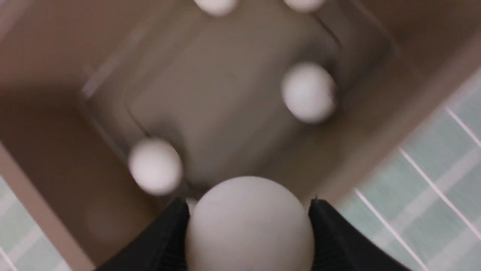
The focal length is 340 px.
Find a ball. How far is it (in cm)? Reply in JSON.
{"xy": [249, 233], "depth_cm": 8.8}
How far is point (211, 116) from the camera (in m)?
0.289
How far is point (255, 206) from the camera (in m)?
0.093
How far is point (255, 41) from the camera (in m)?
0.282
